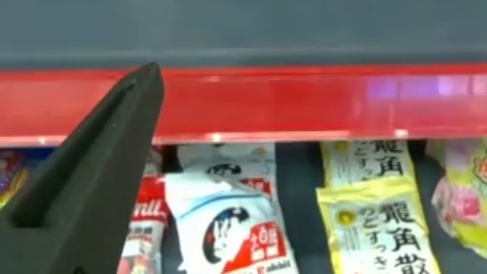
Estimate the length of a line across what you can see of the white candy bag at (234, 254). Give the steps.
Real span ≈ 12.1 cm
Opposite edges: (183, 263), (287, 245)
Span in pixels = √((287 − 183)² + (263 − 245)²) = 106 px
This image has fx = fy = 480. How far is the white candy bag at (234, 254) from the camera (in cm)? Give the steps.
Distance = focal length × real span / span in pixels = 480 × 12.1 / 106 = 54.8 cm
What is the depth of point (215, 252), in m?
0.556
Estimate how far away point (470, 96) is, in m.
0.241
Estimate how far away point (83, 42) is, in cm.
24.9
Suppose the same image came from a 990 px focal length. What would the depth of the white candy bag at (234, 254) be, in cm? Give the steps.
Distance = focal length × real span / span in pixels = 990 × 12.1 / 106 = 113.0 cm
